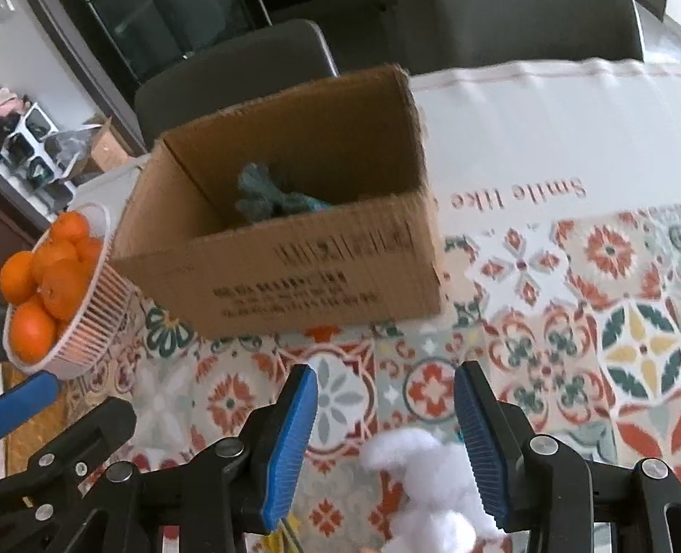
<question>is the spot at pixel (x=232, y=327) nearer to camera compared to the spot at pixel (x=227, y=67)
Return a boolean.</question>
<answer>true</answer>
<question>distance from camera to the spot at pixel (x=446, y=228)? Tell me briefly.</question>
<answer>Looks like 35.7 centimeters.</answer>
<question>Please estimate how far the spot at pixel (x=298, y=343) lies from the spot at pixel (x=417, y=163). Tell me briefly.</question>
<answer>It's about 20.1 centimeters.</answer>
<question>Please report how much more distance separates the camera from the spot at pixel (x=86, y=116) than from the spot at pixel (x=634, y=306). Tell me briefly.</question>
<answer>It's 112.8 centimeters deeper.</answer>
